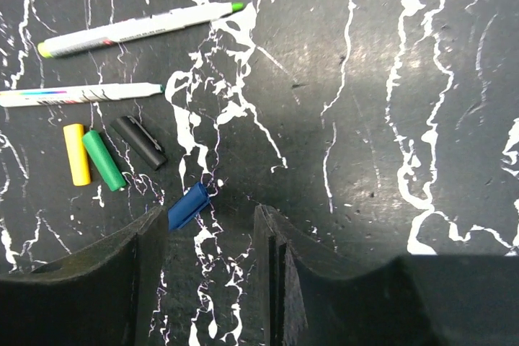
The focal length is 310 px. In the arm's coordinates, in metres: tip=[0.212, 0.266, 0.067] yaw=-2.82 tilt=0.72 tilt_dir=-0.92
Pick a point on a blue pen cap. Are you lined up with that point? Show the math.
Blue pen cap: at (194, 201)
Spot straight below the gripper: (235, 186)
Gap right in the image: about -0.024 m
Gap up in the image: about -0.009 m
Image right, in the arm's axes = (cos(yaw), sin(yaw)) = (cos(-2.82), sin(-2.82)) = (-0.949, -0.316)
Image up, in the arm's axes = (-sin(yaw), cos(yaw)) = (0.316, -0.949)
Move = gap right * image right + gap up * image up = -0.024 * (-0.949, -0.316) + (-0.009) * (0.316, -0.949) = (0.020, 0.016) m
Goal = tip + move = (0.212, 0.266) + (0.020, 0.016) = (0.232, 0.282) m
Distance to move = sqrt(0.020^2 + 0.016^2) = 0.026 m
Lined up (within 0.02 m)? 0.026 >= 0.02, so no
